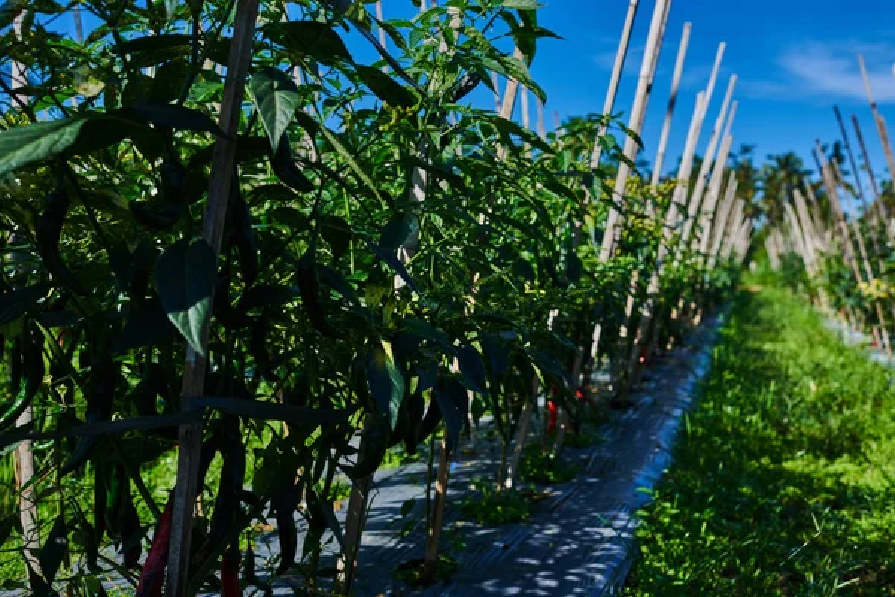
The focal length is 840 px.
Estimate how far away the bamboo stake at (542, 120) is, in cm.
459.0
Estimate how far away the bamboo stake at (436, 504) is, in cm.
210.7
